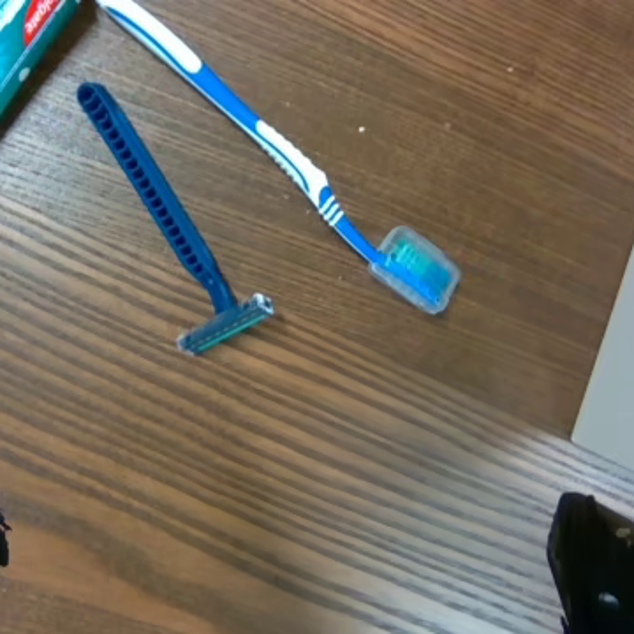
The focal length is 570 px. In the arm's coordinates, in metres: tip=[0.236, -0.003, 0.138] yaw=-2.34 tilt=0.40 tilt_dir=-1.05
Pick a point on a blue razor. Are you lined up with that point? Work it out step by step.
Blue razor: at (236, 316)
Going straight down, the gripper lands at: (236, 373)
Gap right in the image ≈ -0.001 m
Gap up in the image ≈ 0.025 m
Image right, in the arm's axes = (cos(yaw), sin(yaw)) = (cos(-2.34), sin(-2.34)) = (-0.696, -0.718)
Image up, in the arm's axes = (-sin(yaw), cos(yaw)) = (0.718, -0.696)
Move = gap right * image right + gap up * image up = -0.001 * (-0.696, -0.718) + 0.025 * (0.718, -0.696) = (0.019, -0.017) m
Target = tip + move = (0.236, -0.003) + (0.019, -0.017) = (0.255, -0.020) m
Length of the move = sqrt(0.019^2 + (-0.017)^2) = 0.025 m
Lined up (within 0.02 m)? 0.025 >= 0.02, so no
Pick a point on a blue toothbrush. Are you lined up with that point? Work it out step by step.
Blue toothbrush: at (412, 266)
Going straight down, the gripper lands at: (236, 373)
Gap right in the image ≈ 0.073 m
Gap up in the image ≈ 0.045 m
Image right, in the arm's axes = (cos(yaw), sin(yaw)) = (cos(-2.34), sin(-2.34)) = (-0.696, -0.718)
Image up, in the arm's axes = (-sin(yaw), cos(yaw)) = (0.718, -0.696)
Move = gap right * image right + gap up * image up = 0.073 * (-0.696, -0.718) + 0.045 * (0.718, -0.696) = (-0.018, -0.084) m
Target = tip + move = (0.236, -0.003) + (-0.018, -0.084) = (0.218, -0.087) m
Length of the move = sqrt((-0.018)^2 + (-0.084)^2) = 0.086 m
Lined up (within 0.02 m)? 0.086 >= 0.02, so no
